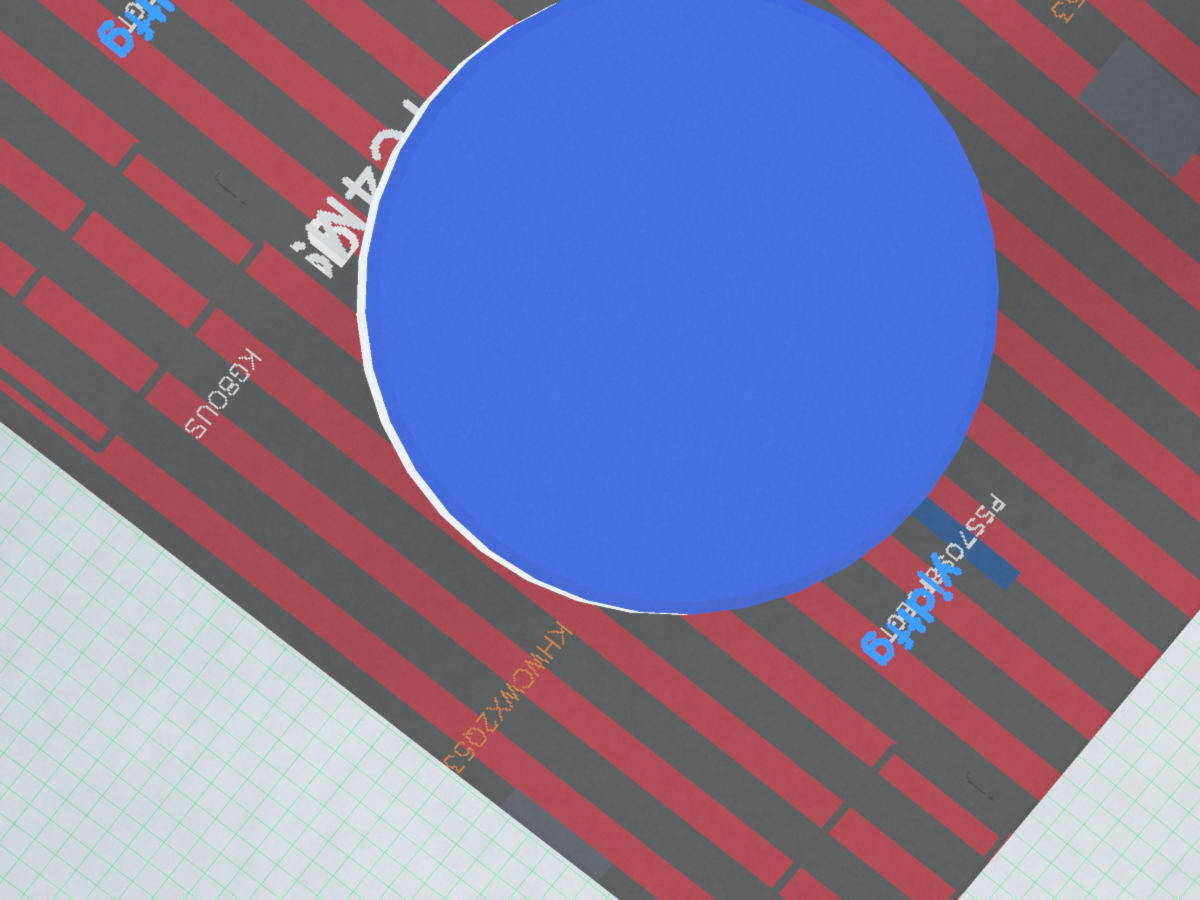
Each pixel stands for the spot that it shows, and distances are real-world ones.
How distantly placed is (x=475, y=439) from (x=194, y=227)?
0.518 feet

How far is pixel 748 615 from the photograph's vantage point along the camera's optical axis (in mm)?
332

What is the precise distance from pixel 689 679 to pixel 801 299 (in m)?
0.160

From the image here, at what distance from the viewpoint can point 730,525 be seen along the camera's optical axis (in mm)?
191

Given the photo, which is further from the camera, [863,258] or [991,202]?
[991,202]

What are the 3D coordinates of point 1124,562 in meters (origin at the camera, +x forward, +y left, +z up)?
(0.333, -0.117, -0.025)

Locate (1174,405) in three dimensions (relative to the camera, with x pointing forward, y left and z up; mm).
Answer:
(330, -127, 10)

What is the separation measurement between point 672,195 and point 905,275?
1.23 inches

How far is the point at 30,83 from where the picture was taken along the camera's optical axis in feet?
1.044

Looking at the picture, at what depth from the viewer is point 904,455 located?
7.51 inches

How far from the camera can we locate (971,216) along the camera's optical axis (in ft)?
0.618

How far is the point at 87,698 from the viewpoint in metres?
0.988

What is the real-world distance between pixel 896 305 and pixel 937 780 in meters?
0.178

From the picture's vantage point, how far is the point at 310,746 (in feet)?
3.263

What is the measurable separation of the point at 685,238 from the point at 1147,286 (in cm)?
17.8

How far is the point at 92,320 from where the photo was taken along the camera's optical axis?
0.323 m

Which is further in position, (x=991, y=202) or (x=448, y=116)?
(x=991, y=202)

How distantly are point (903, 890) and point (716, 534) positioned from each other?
0.180 metres

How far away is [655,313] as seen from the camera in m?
0.188

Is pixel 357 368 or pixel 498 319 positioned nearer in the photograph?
pixel 498 319

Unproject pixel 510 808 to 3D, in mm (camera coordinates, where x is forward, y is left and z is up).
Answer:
(334, 20, -80)
